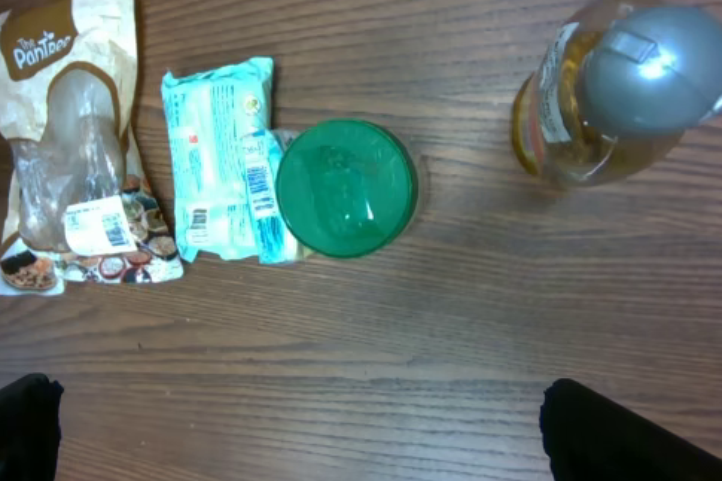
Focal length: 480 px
Is the breadth of the green-lidded jar smaller than 30 mm? No
What distance is the green-lidded jar from the camera at? I need it in mm. Roughly is fine. About 224 mm
How far does the white barcode label at [97, 222] lie from the point of view of this shot? I need it in mm. Roughly is fine. About 328 mm
